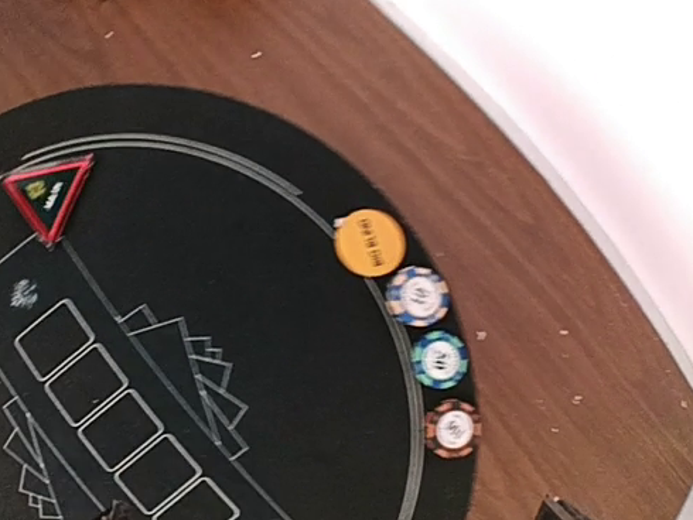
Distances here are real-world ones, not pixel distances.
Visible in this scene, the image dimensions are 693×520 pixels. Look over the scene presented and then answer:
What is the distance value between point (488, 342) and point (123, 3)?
406 mm

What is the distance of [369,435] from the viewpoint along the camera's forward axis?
0.304 metres

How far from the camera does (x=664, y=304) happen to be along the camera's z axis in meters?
0.431

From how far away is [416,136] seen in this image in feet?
1.244

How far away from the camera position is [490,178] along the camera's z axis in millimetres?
391

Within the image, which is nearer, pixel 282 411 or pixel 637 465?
pixel 282 411

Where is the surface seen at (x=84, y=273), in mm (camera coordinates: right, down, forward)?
(-167, 7, 275)

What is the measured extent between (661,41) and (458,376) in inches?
11.38

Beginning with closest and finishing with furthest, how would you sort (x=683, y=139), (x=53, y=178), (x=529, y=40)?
(x=53, y=178)
(x=683, y=139)
(x=529, y=40)

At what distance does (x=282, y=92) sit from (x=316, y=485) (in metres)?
0.284

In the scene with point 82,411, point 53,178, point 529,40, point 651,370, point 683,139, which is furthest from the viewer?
point 651,370

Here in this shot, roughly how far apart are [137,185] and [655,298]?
1.619 feet

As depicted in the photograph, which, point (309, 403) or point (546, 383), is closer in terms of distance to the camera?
point (309, 403)

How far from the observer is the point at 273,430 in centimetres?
28.7

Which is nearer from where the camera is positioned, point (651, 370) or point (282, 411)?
point (282, 411)

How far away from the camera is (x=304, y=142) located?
0.346 m

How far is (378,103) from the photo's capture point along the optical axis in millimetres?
377

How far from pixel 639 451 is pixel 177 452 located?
40.4cm

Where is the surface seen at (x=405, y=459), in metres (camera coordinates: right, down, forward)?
(0.041, 0.136, 0.306)

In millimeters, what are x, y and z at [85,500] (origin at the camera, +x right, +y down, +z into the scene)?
(-160, 147, 238)

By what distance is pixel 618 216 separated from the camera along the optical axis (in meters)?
0.413

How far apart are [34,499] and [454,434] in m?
0.281

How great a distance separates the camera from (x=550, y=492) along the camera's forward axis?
33.4cm
